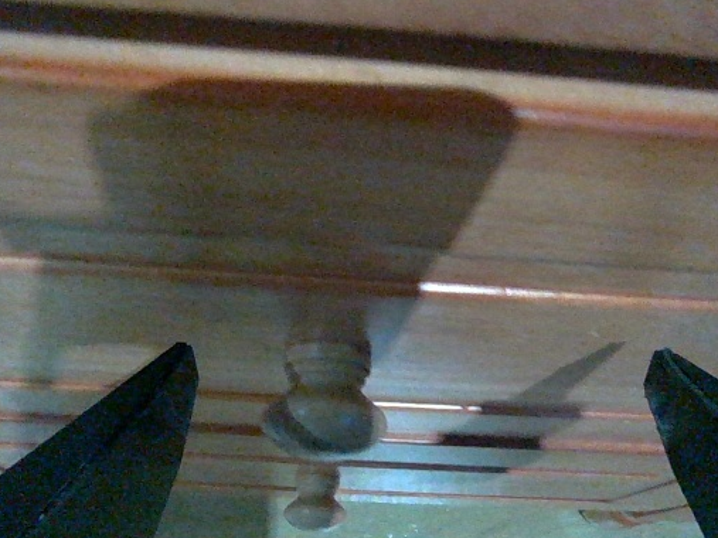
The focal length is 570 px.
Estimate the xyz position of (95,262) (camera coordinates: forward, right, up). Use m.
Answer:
(0.082, -0.038, 0.001)

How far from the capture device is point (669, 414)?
9.4 centimetres

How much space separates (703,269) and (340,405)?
0.060m

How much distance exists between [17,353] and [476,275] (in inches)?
3.57

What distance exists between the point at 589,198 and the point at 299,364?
0.058 meters

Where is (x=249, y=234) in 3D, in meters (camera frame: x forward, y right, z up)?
(0.073, -0.014, 0.005)

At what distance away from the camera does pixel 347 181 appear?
63 mm

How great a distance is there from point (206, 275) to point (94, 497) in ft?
0.105

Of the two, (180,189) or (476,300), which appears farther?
(476,300)

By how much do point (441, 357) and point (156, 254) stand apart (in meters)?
0.056

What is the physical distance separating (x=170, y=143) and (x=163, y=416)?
0.045m

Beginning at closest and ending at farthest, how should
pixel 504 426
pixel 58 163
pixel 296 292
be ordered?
pixel 58 163, pixel 296 292, pixel 504 426

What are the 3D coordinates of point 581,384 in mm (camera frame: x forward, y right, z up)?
(121, 48, -25)

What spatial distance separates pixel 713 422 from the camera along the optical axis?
0.083 metres

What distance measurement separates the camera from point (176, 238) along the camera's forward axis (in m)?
0.076

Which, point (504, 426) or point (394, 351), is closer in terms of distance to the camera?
point (394, 351)

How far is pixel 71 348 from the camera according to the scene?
0.109 metres

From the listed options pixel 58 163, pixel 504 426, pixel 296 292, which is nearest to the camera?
pixel 58 163

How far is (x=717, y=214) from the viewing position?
68 millimetres

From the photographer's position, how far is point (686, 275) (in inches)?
3.25

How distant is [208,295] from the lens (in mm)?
89

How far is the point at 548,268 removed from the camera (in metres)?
0.080
